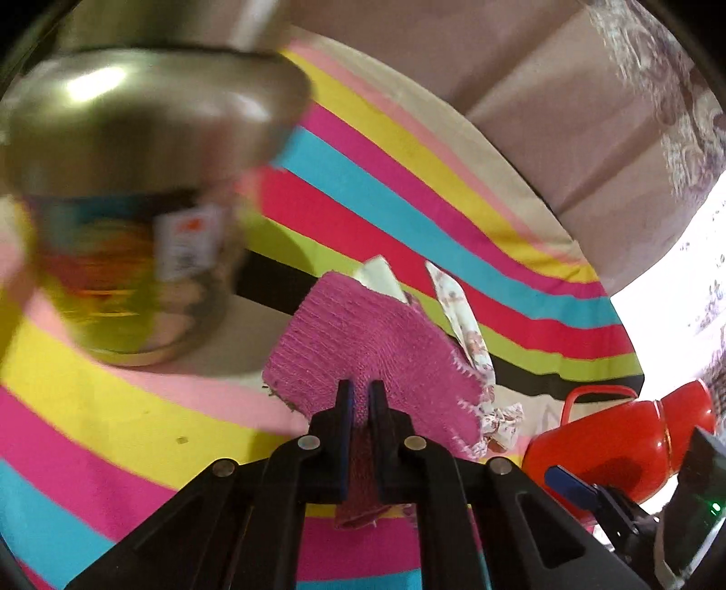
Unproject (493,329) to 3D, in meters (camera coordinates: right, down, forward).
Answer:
(0.183, 0.025, 0.359)

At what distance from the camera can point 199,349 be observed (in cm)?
14.7

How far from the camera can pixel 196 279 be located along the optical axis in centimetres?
10.2

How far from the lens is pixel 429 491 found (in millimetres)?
58

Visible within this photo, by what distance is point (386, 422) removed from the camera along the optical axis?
9.5cm

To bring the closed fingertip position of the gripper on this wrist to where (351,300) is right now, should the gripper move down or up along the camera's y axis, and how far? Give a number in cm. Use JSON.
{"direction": "up", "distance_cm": 4.0}

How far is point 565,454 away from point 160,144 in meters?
0.348

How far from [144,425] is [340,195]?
0.285 meters

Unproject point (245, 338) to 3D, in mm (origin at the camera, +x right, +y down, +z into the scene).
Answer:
(-74, 17, 168)

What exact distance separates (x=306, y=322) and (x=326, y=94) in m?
0.311

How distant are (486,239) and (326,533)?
0.449 metres

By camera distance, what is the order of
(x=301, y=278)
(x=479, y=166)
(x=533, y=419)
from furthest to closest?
1. (x=479, y=166)
2. (x=533, y=419)
3. (x=301, y=278)

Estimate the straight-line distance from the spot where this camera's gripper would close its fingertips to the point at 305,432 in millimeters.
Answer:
57

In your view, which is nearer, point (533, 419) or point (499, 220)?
point (533, 419)

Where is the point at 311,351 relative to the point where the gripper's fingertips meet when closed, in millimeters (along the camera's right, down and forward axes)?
(-24, -15, 4)

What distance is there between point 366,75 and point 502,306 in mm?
395

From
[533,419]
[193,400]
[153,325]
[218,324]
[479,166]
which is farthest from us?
[479,166]

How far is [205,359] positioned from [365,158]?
29.5 centimetres

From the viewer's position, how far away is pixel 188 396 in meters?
0.130

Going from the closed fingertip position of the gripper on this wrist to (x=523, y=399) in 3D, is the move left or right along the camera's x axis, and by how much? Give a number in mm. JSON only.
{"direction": "right", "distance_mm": 210}

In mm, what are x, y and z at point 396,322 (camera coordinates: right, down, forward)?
(18, 6, 147)

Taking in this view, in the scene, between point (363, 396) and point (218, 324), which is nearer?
point (363, 396)

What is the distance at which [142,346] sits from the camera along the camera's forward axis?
105mm

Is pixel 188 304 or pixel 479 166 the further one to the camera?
pixel 479 166

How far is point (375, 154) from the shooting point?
322 millimetres

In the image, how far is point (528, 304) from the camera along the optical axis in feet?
1.456

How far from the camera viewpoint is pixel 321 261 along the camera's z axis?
24.4 centimetres
